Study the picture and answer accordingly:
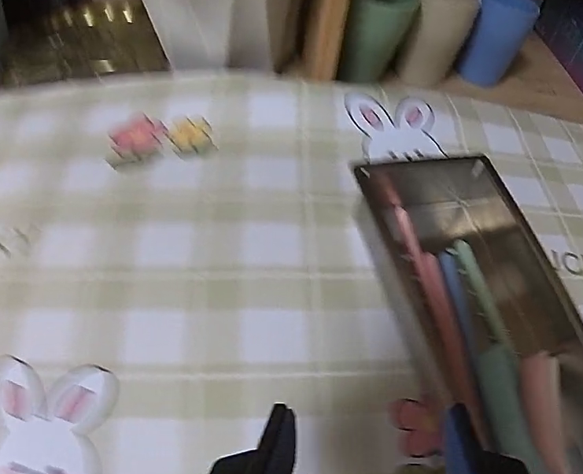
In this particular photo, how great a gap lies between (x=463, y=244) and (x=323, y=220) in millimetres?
91

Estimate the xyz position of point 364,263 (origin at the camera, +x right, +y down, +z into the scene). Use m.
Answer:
(0.044, 0.016, 0.290)

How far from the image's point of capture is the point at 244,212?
0.309 m

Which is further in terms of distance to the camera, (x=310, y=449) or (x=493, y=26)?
(x=493, y=26)

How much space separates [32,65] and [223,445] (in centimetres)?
45.9

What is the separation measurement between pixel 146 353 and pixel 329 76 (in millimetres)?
263

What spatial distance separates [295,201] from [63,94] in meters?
0.239

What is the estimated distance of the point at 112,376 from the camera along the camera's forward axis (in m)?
0.233

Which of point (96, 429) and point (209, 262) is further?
point (209, 262)

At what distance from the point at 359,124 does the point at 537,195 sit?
0.501ft

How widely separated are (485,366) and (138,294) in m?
0.198

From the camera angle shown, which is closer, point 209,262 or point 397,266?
point 397,266

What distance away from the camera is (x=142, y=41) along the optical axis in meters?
0.490

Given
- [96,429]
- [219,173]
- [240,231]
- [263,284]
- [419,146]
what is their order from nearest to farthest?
[96,429]
[263,284]
[240,231]
[219,173]
[419,146]

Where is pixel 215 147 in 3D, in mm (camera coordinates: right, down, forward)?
(-55, -65, 345)

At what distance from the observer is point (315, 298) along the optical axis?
0.272 meters

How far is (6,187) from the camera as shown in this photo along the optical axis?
12.29 inches

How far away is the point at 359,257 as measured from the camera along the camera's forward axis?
293 mm

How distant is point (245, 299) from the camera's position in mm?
269

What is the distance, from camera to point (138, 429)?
218 mm

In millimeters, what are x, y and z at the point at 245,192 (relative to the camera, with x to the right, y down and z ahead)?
(-30, -29, 319)

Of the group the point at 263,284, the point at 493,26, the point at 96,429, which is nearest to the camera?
the point at 96,429

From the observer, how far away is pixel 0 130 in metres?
0.352
